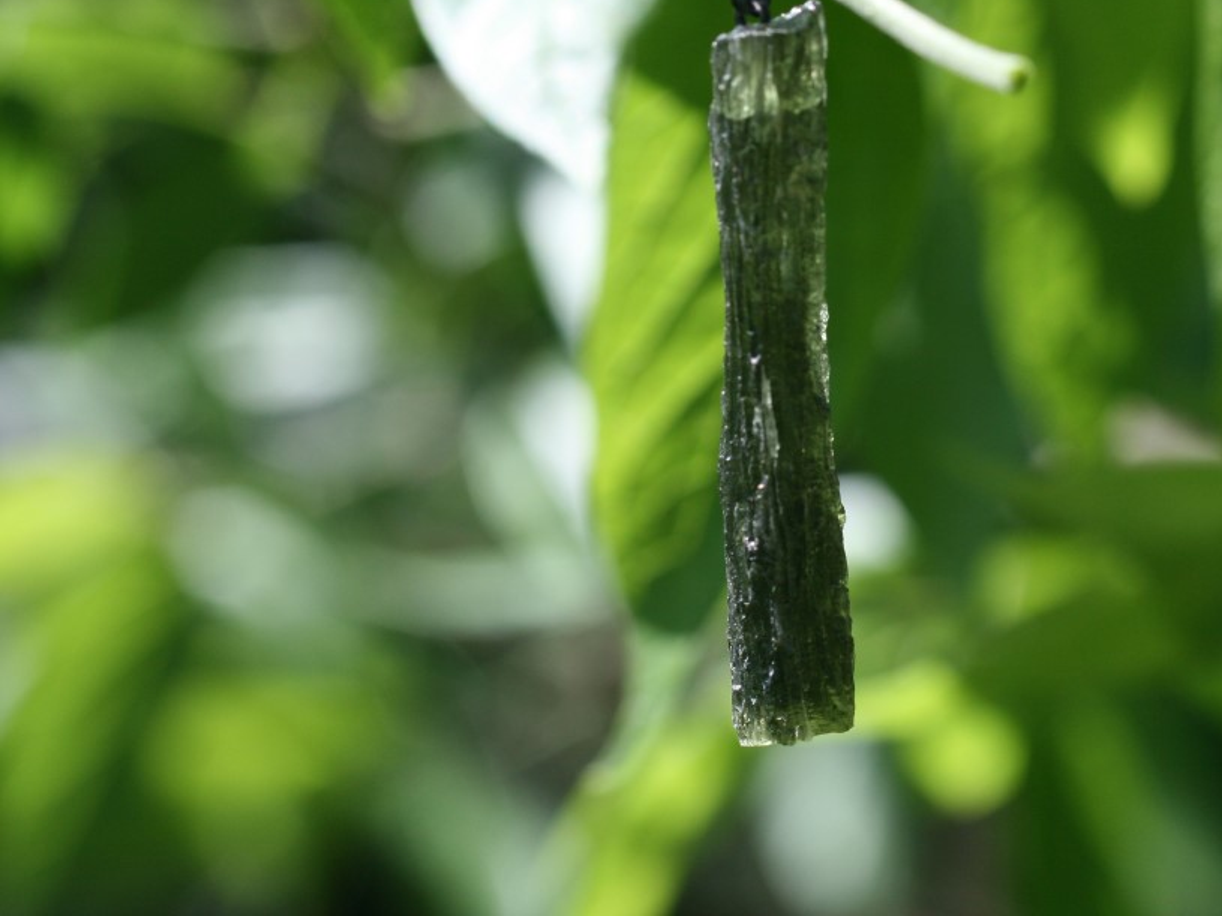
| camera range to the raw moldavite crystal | 0.145 meters. |
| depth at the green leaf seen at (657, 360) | 0.181 meters. |
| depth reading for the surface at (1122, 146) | 0.221 meters. |
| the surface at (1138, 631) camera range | 0.250 meters. |
